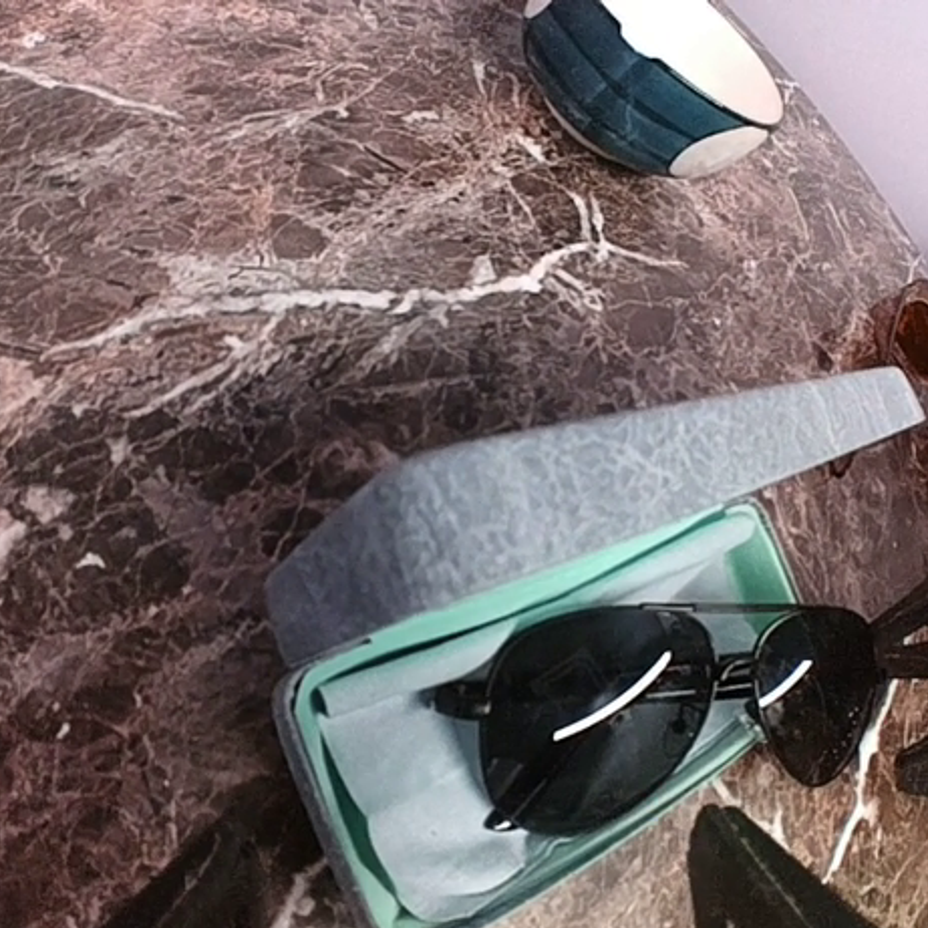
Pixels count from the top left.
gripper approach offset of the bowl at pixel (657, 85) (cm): 17.5
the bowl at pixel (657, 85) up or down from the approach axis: up
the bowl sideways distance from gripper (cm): 6.1 right
